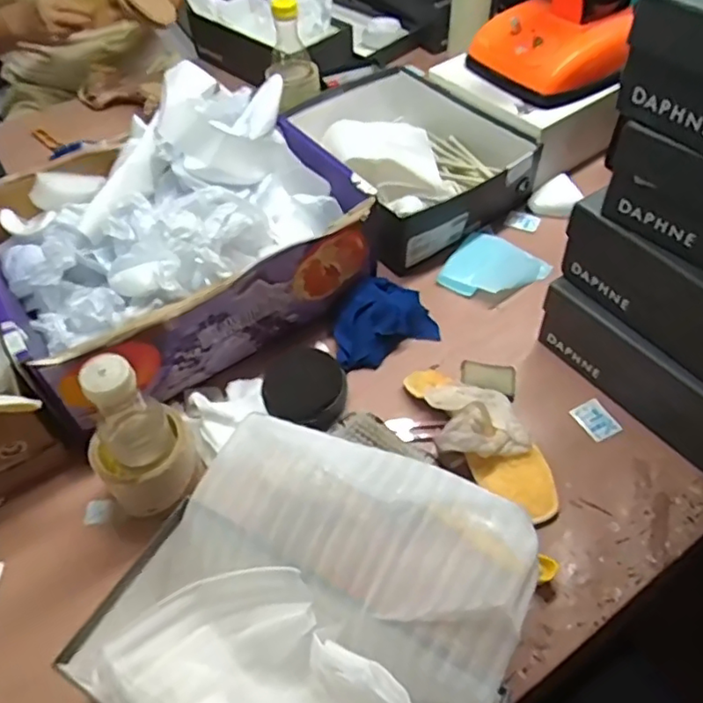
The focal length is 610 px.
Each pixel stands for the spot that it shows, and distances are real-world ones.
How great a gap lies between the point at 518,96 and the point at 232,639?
757mm

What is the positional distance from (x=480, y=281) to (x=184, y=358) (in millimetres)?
373

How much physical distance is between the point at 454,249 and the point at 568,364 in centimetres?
21.9

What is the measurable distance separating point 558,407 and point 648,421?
0.293ft

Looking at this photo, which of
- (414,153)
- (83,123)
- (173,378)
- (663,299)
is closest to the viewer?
(663,299)

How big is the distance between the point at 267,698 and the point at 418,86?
0.832 metres

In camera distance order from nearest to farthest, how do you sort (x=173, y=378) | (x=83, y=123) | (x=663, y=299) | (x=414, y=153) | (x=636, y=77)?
(x=636, y=77) → (x=663, y=299) → (x=173, y=378) → (x=414, y=153) → (x=83, y=123)

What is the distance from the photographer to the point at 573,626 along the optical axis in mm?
528

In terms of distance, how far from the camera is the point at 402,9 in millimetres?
1163

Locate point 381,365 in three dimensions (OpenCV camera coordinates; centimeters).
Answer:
(3.6, 1.7, 72.7)

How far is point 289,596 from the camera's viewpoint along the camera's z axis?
1.593 feet

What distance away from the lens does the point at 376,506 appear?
1.581ft

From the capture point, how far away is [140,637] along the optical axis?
45.6cm

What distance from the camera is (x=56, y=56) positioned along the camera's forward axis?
1180 mm

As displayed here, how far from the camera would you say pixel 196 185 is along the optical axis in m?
0.732

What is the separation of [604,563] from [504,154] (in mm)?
557

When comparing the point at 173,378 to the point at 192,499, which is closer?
the point at 192,499

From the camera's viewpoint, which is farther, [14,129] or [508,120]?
[14,129]

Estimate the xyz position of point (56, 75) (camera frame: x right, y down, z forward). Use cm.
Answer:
(-57.3, -53.7, 118.6)

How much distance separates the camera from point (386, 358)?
726 mm

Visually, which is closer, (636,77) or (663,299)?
(636,77)

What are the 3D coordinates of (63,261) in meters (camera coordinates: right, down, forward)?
(-0.314, -0.098, 0.665)

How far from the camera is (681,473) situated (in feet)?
2.004
